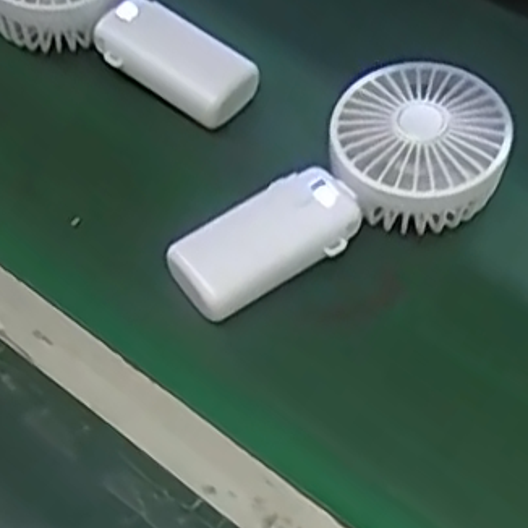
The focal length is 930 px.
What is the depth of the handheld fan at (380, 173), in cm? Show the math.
Opposite edges: (214, 323), (486, 83)
Actual span ≈ 18.4 cm
Apparent span = √((486 - 214)² + (323 - 83)²) = 363 px
Distance = focal length × actual span / apparent span = 930 × 18.4 / 363 = 47.1 cm
